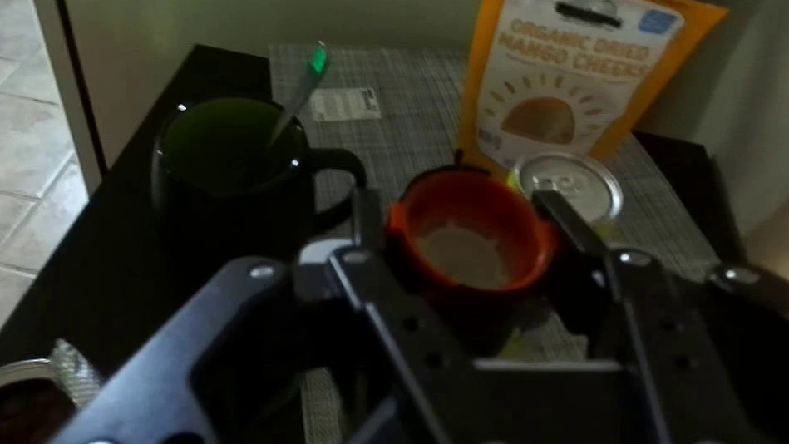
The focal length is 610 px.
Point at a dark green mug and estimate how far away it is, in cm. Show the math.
Pixel: (223, 207)
Endpoints: (154, 206), (346, 150)
Span in the image = √((346 − 154)² + (206 − 150)²) = 200 px
Real span ≈ 12.1 cm
Depth = focal length × real span ÷ span in the image = 610 × 12.1 ÷ 200 = 36.9 cm
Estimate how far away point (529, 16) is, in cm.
41.6
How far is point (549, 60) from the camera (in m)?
0.432
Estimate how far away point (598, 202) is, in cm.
30.3
